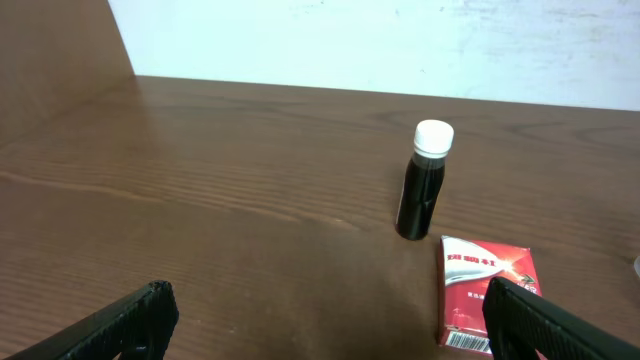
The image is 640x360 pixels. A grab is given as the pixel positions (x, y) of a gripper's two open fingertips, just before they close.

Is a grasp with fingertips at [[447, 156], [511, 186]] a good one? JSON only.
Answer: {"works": false, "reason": "finger_hits_object"}

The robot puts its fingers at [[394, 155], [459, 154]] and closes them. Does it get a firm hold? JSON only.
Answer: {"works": true}

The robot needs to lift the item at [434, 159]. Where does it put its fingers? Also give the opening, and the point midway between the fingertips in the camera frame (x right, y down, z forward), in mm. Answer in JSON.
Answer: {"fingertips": [[398, 155], [459, 167]], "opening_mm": 51, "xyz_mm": [90, -16, 277]}

